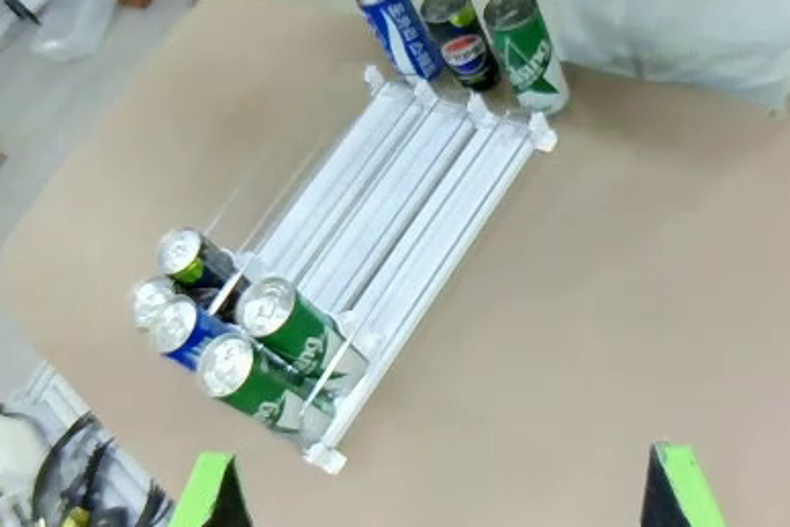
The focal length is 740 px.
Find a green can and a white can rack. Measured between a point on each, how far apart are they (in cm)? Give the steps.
Green can: pixel (523, 43), depth ≈ 65.3 cm
White can rack: pixel (372, 233), depth ≈ 72.9 cm
Difference across the image ≈ 22.3 cm
Depth difference = 72.9 − 65.3 = 7.6 cm
Total distance = √(difference across the image² + depth difference²) = √(22.3² + 7.6²) = 23.6 cm
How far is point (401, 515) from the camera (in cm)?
57.7
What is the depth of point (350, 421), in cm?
63.4
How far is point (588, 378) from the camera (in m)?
0.58
